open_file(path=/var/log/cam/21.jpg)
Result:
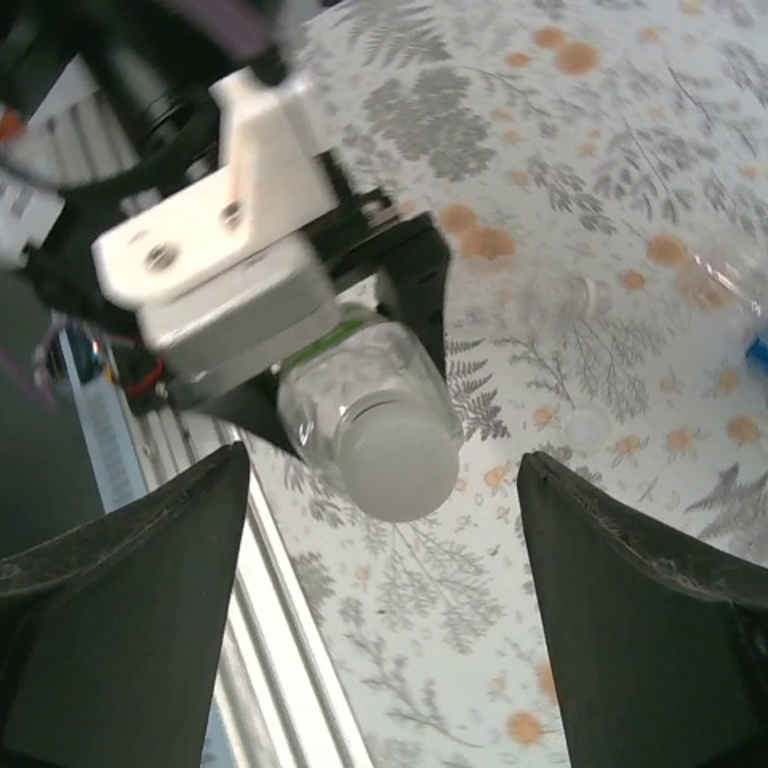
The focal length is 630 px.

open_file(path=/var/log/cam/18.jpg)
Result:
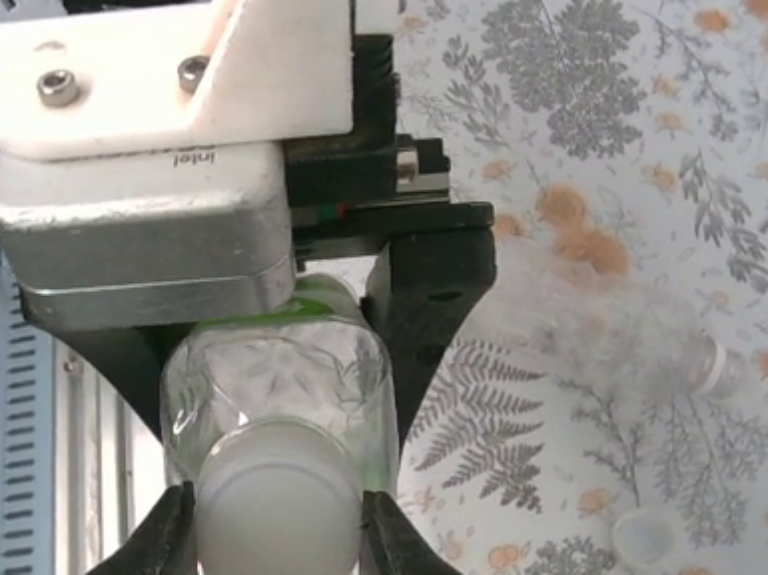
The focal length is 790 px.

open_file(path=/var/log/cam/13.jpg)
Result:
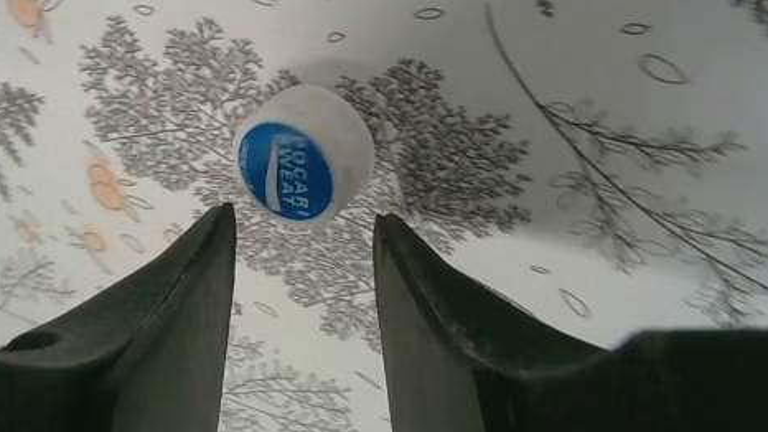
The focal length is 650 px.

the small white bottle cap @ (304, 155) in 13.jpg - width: 30 millimeters
